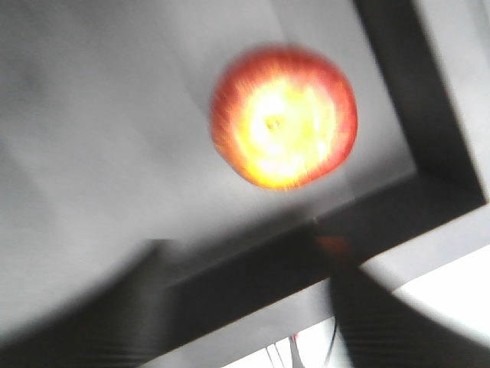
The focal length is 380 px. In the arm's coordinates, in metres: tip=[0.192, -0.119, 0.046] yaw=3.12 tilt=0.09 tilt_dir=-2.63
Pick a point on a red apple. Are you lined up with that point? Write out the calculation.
Red apple: at (285, 115)
Spot straight below the gripper: (224, 160)
Error right in the image: about 0.022 m
Error up in the image: about 0.039 m
Image right, in the arm's axes = (cos(yaw), sin(yaw)) = (cos(3.12), sin(3.12)) = (-1.000, 0.022)
Image up, in the arm's axes = (-sin(yaw), cos(yaw)) = (-0.022, -1.000)
Move = error right * image right + error up * image up = 0.022 * (-1.000, 0.022) + 0.039 * (-0.022, -1.000) = (-0.023, -0.039) m
New position = tip + move = (0.192, -0.119) + (-0.023, -0.039) = (0.169, -0.158) m
Length of the move = sqrt((-0.023)^2 + (-0.039)^2) = 0.045 m
Lined up (within 0.02 m)? 0.045 >= 0.02, so no
